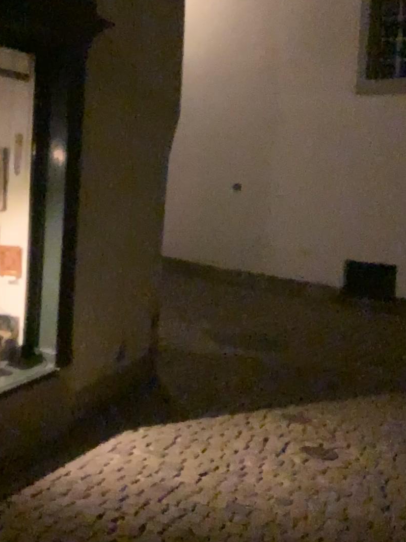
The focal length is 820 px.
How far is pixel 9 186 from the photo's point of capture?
4592 mm

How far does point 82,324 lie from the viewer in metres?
4.88

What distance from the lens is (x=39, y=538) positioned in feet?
11.3

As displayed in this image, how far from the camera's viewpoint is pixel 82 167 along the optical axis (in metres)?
4.70

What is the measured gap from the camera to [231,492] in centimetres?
413

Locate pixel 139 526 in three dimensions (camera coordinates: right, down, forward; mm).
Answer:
(-275, 1098, 3668)

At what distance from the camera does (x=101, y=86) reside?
186 inches

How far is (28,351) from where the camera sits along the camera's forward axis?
182 inches

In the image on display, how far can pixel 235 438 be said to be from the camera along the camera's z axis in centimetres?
487

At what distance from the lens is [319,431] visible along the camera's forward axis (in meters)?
5.12

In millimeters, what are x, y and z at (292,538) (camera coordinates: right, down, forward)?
(387, 1153, 3713)
